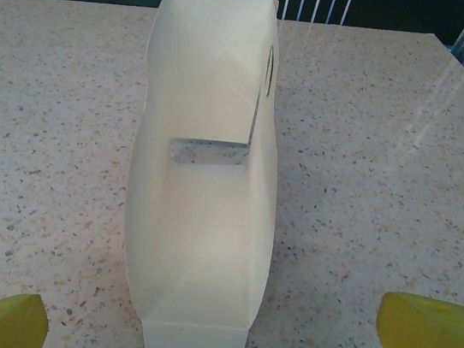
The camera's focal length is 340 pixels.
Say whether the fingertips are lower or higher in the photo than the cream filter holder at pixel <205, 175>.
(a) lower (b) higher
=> (a)
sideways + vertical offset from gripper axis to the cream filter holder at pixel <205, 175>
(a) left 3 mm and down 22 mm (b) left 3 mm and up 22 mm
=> (a)
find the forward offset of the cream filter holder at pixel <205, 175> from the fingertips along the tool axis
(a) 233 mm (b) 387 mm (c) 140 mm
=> (c)
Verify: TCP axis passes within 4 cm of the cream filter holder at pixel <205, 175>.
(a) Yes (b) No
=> (a)
